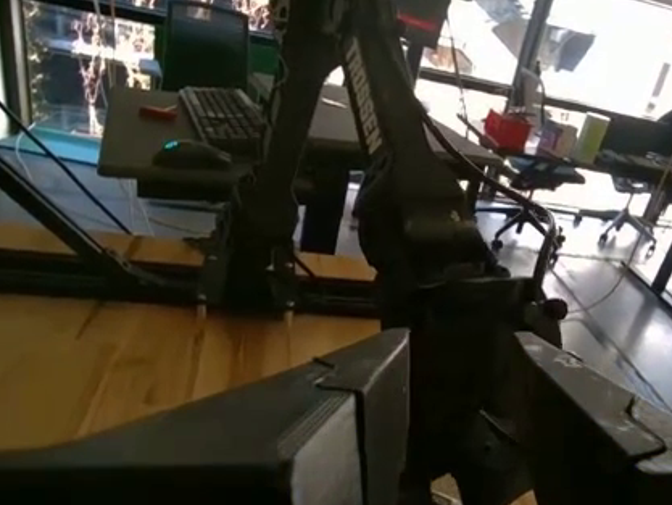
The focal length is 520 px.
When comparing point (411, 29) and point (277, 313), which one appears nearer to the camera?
point (277, 313)

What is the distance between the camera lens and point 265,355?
0.622 m

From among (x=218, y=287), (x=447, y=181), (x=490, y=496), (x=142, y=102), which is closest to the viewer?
(x=490, y=496)

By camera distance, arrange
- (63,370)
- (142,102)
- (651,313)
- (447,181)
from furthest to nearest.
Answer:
(651,313), (142,102), (63,370), (447,181)

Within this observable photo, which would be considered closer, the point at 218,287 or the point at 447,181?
the point at 447,181

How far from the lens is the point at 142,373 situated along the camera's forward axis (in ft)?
1.871

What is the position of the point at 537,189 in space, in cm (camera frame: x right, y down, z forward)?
(121.3, -38.1, 300.8)

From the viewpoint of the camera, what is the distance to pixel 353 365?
8.4 cm

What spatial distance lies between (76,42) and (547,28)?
115.39 inches

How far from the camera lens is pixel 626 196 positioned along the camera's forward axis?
11.581 feet

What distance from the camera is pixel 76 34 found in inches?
132.72

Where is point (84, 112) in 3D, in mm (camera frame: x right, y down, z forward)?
(-1558, -880, 3551)

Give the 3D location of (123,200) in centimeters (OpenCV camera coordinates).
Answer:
(-102.7, -25.2, 274.0)

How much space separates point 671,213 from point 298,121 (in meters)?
3.722

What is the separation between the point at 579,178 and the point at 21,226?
2844 millimetres

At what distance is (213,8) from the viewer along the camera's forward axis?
9.289 ft

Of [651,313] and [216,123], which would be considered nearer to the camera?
[216,123]

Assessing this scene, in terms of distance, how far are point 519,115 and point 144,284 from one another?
6.614 feet

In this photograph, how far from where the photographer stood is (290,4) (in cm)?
43.8

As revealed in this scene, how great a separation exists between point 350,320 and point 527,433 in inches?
24.88

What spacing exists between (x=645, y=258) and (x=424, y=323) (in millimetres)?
3555

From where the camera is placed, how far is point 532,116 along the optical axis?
230.6 centimetres

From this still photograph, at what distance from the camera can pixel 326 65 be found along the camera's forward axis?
50.7 cm
